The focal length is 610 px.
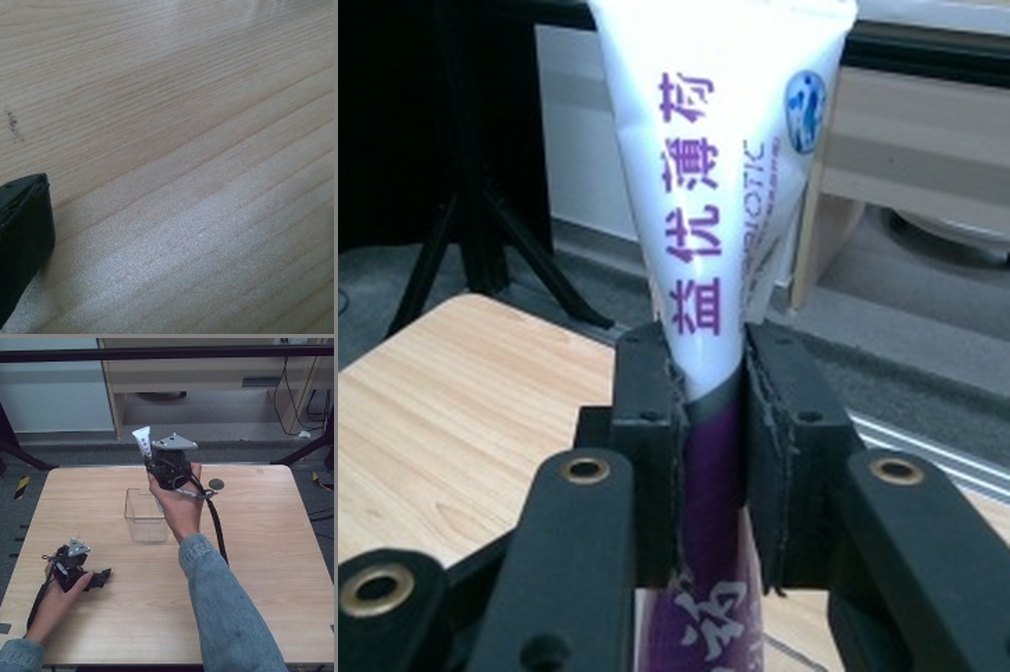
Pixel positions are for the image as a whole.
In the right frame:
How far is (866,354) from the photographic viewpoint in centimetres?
142.9

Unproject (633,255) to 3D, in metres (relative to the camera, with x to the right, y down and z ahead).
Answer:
(-0.115, -0.222, 1.699)

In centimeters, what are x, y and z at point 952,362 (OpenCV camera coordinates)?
(63.2, 6.1, 140.7)

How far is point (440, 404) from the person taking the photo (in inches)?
17.39

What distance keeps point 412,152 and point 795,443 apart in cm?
176.2

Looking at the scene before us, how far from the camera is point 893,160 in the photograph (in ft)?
4.082

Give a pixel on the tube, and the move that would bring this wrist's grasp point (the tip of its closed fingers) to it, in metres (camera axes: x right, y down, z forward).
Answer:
(717, 180), offset (0.002, -0.029, -0.026)

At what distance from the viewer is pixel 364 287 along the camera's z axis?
5.359ft

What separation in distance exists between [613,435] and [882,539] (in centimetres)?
3.3

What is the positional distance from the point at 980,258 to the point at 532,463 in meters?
1.689

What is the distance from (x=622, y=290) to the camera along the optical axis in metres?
1.638

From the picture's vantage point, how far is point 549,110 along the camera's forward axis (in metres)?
1.596

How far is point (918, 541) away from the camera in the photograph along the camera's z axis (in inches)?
2.33

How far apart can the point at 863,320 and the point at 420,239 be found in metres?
1.235

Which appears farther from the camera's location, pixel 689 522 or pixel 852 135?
pixel 852 135

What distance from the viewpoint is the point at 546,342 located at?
1.639 feet

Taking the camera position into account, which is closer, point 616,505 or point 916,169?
point 616,505

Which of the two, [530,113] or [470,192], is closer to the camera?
[470,192]
